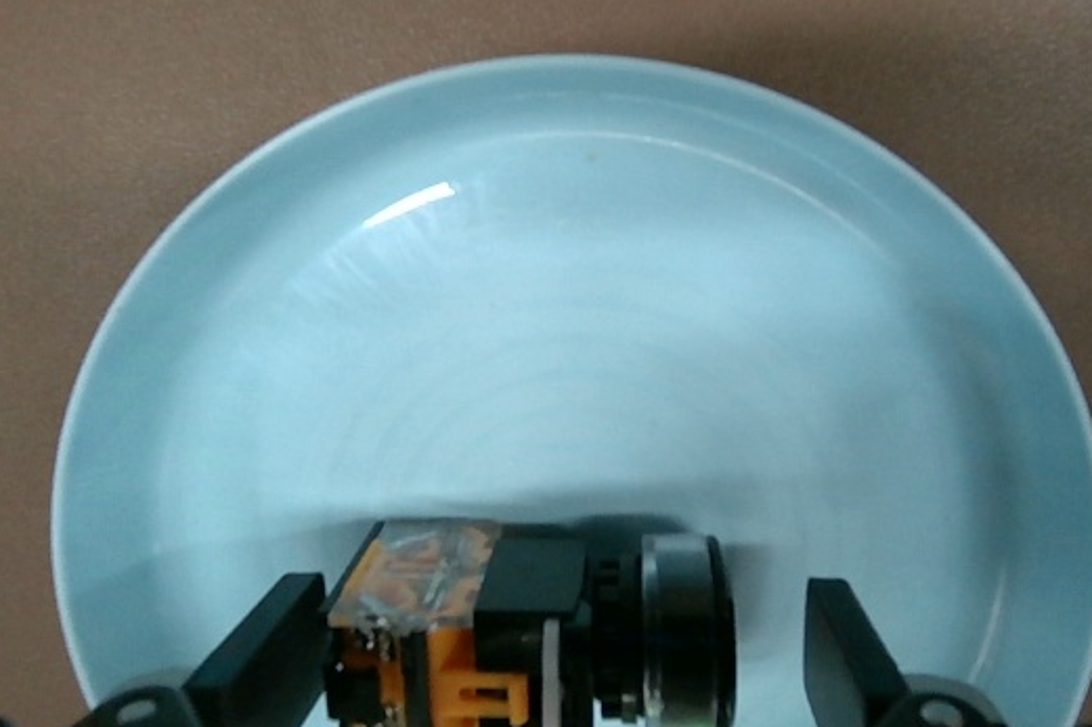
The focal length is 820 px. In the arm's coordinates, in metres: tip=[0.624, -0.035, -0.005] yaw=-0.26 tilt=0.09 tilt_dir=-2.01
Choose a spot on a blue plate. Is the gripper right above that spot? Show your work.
Blue plate: pixel (571, 267)
Spot straight below the gripper: (565, 621)
Gap right in the image ~ 0.004 m
Gap up in the image ~ 0.073 m
Image right, in the arm's axes = (cos(yaw), sin(yaw)) = (cos(-0.26), sin(-0.26)) = (0.966, -0.257)
Image up, in the arm's axes = (-sin(yaw), cos(yaw)) = (0.257, 0.966)
Move = gap right * image right + gap up * image up = 0.004 * (0.966, -0.257) + 0.073 * (0.257, 0.966) = (0.023, 0.069) m
New position = tip + move = (0.624, -0.035) + (0.023, 0.069) = (0.647, 0.034) m
Distance to move = sqrt(0.023**2 + 0.069**2) = 0.073 m
Lined up (within 0.02 m)? 0.073 >= 0.02, so no
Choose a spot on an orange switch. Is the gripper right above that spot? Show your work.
Orange switch: pixel (537, 650)
Spot straight below the gripper: (565, 621)
Gap right in the image ~ -0.001 m
Gap up in the image ~ 0.014 m, after correcting for the viewing angle (in raw pixels, the point is below the landing spot)
Image right, in the arm's axes = (cos(yaw), sin(yaw)) = (cos(-0.26), sin(-0.26)) = (0.966, -0.257)
Image up, in the arm's axes = (-sin(yaw), cos(yaw)) = (0.257, 0.966)
Move = gap right * image right + gap up * image up = -0.001 * (0.966, -0.257) + 0.014 * (0.257, 0.966) = (0.003, 0.014) m
New position = tip + move = (0.624, -0.035) + (0.003, 0.014) = (0.627, -0.021) m
Distance to move = sqrt(0.003**2 + 0.014**2) = 0.014 m
Lined up (within 0.02 m)? 0.014 < 0.02, so yes
